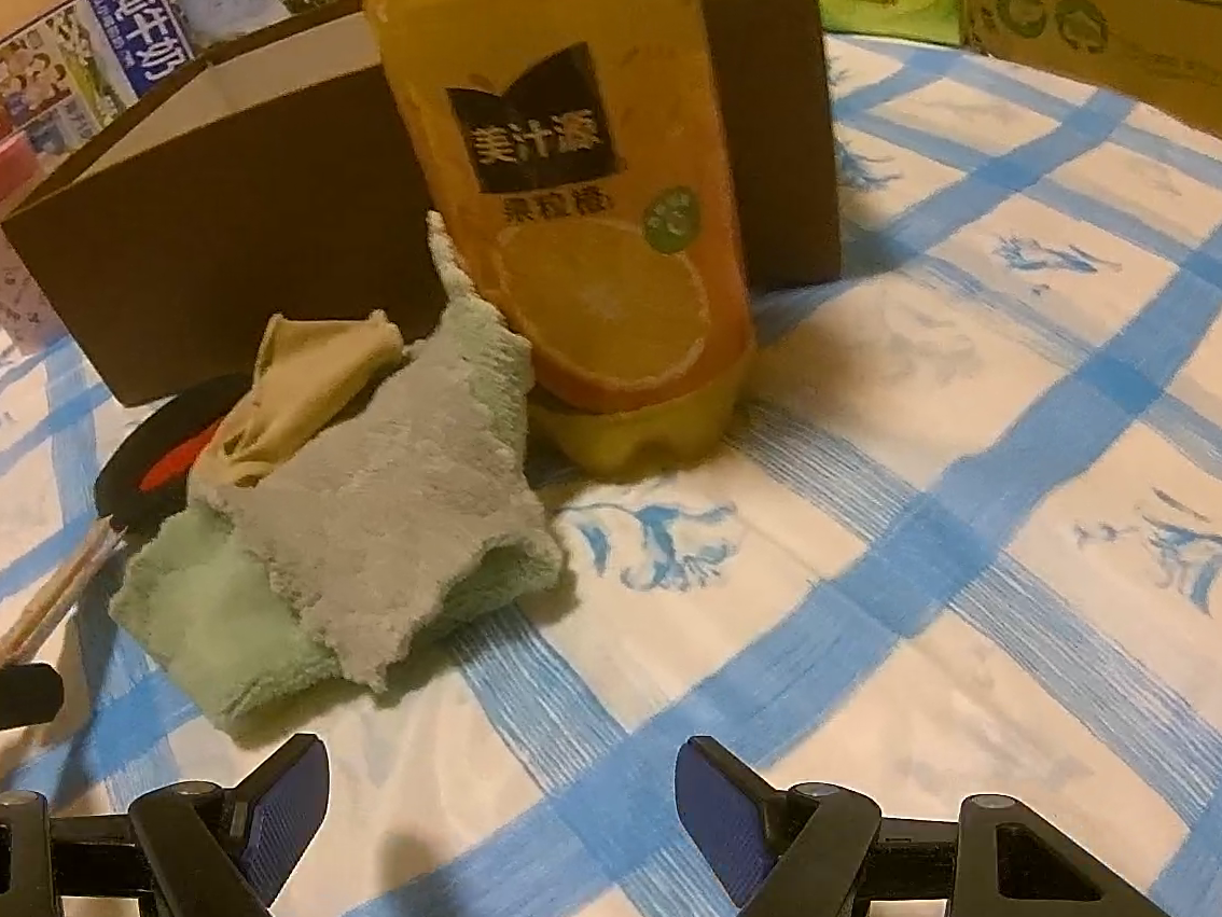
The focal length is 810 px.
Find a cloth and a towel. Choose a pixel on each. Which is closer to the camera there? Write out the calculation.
Cloth: pixel (287, 403), depth ≈ 27.2 cm
Towel: pixel (377, 547), depth ≈ 21.2 cm
Depths: 21.2 < 27.2
Closer to the camera: towel
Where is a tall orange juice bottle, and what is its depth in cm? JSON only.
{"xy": [571, 168], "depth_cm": 17.6}
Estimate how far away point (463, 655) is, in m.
0.22
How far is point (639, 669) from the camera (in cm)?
20.3
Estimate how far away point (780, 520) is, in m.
0.22
